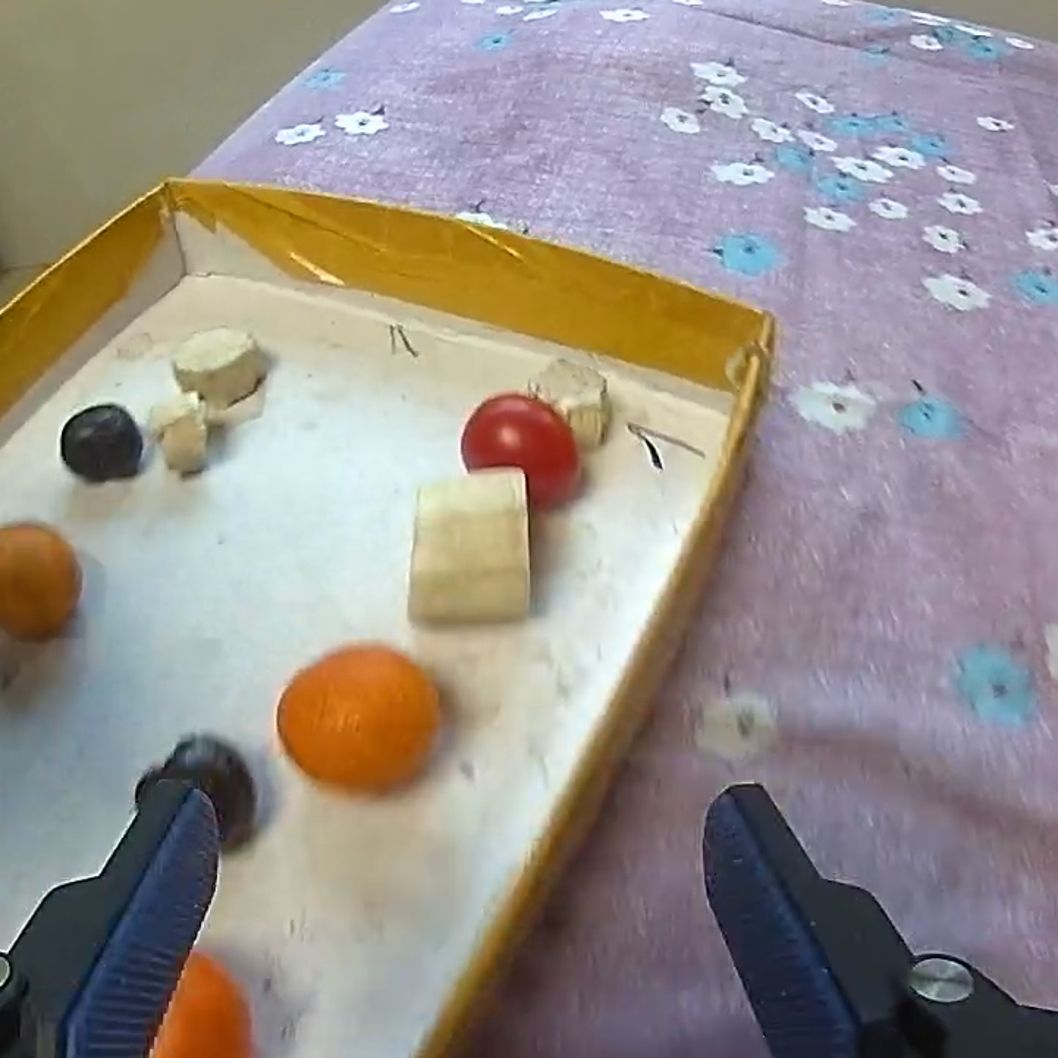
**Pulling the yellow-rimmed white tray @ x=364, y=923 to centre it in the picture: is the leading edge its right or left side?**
right

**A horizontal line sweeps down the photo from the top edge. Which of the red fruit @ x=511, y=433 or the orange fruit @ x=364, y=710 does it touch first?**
the red fruit

